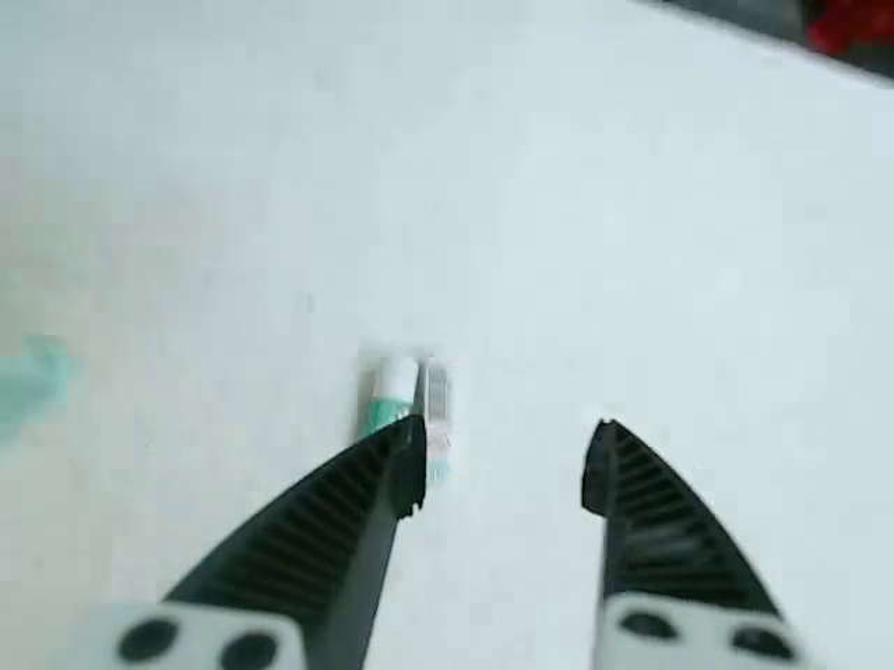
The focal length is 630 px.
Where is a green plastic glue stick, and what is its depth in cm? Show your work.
Location: (398, 370)
Edge pixels: (373, 393), (412, 402)
Span in the image = √((412 − 373)² + (402 − 393)²) = 40 px
Real span ≈ 2.0 cm
Depth = focal length × real span / span in the image = 630 × 2.0 / 40 = 31.5 cm
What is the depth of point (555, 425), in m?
0.350
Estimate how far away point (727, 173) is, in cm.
42.2
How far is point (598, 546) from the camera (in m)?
0.342
